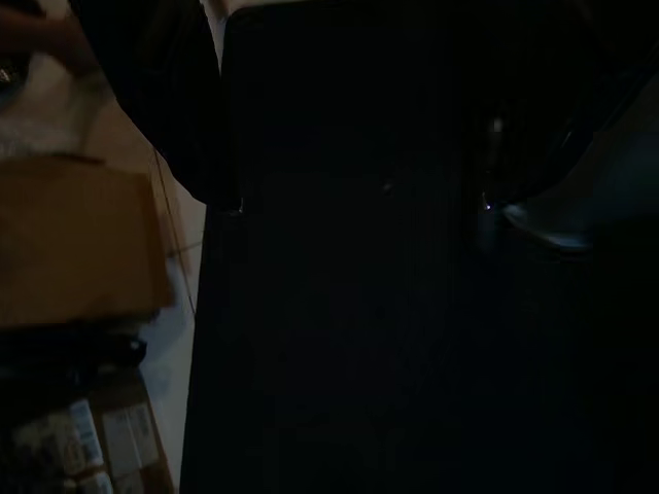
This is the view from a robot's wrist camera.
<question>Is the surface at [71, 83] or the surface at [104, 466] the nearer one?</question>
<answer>the surface at [104, 466]</answer>
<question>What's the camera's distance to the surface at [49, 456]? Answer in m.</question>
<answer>0.615 m</answer>
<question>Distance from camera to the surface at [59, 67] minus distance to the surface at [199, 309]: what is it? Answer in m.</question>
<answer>0.141 m</answer>
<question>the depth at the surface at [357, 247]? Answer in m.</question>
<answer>0.667 m</answer>
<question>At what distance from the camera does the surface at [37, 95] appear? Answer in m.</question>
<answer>0.884 m</answer>
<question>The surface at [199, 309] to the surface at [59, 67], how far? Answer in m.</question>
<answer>0.625 m</answer>
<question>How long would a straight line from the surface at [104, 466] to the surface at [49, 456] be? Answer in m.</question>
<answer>0.087 m</answer>
